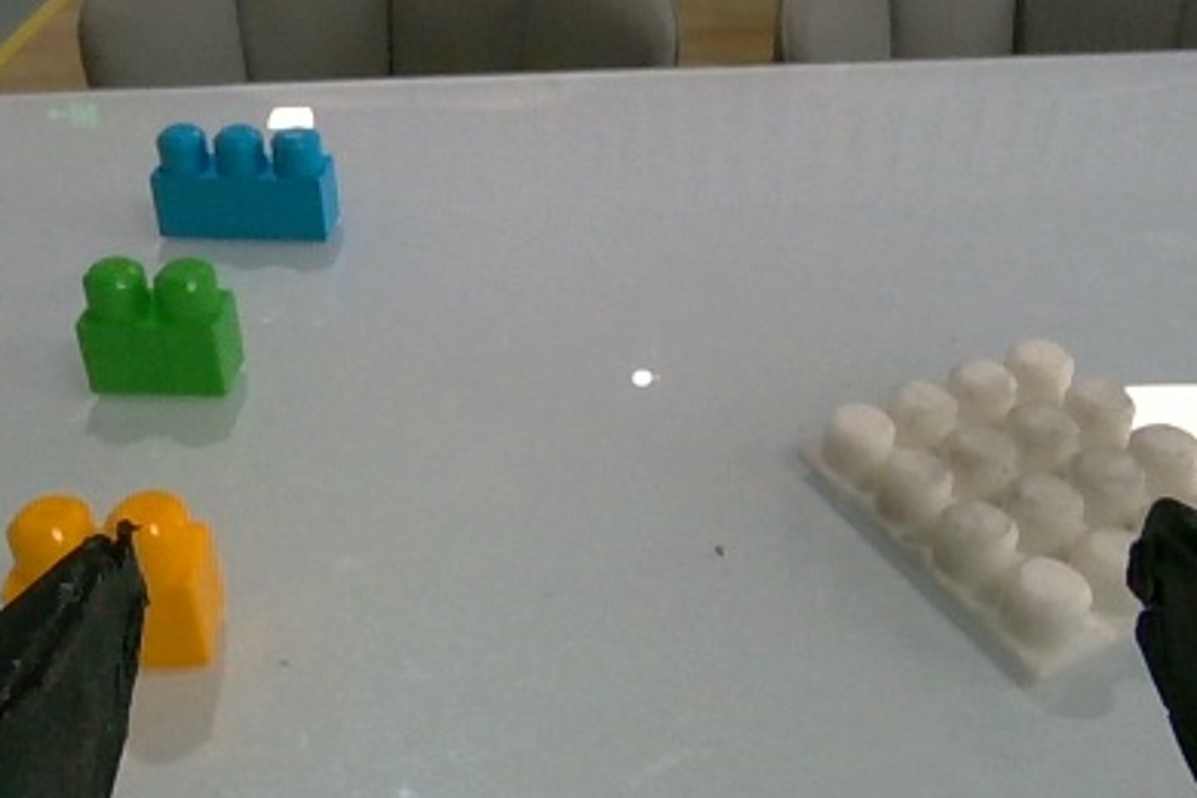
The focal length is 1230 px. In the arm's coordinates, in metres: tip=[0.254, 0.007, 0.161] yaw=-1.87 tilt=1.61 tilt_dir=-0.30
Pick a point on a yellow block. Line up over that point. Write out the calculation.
Yellow block: at (179, 603)
Going straight down, the gripper lands: below the image
Gap right in the image ~ -0.105 m
Gap up in the image ~ 0.222 m
Image right, in the arm's axes = (cos(yaw), sin(yaw)) = (cos(-1.87), sin(-1.87)) = (-0.295, -0.956)
Image up, in the arm's axes = (-sin(yaw), cos(yaw)) = (0.956, -0.295)
Move = gap right * image right + gap up * image up = -0.105 * (-0.295, -0.956) + 0.222 * (0.956, -0.295) = (0.243, 0.035) m
Target = tip + move = (0.254, 0.007) + (0.243, 0.035) = (0.497, 0.042) m
Length of the move = sqrt(0.243**2 + 0.035**2) = 0.246 m
Already lined up (within 0.02 m)? 0.246 >= 0.02, so no
